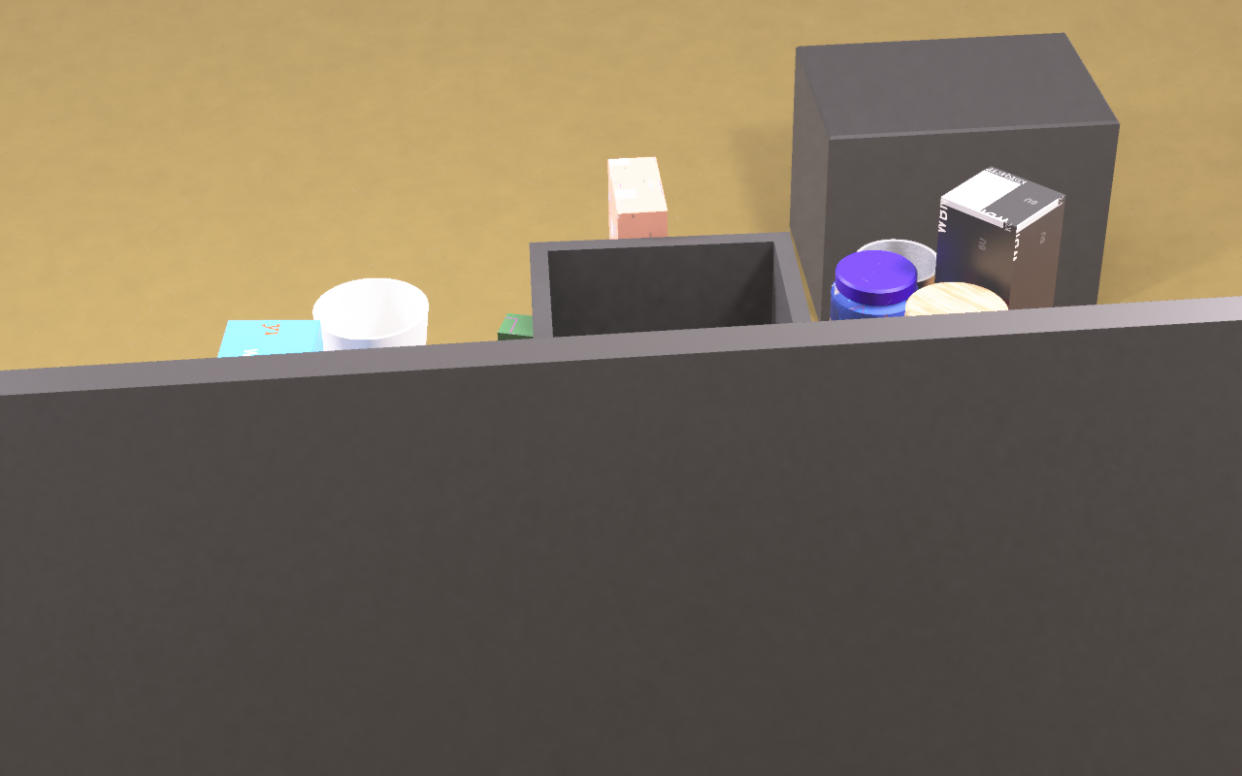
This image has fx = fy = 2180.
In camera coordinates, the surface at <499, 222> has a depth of 3.60 m.
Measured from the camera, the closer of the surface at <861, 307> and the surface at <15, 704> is the surface at <15, 704>.
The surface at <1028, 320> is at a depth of 0.99 m.
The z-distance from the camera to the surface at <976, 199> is 1.67 m.
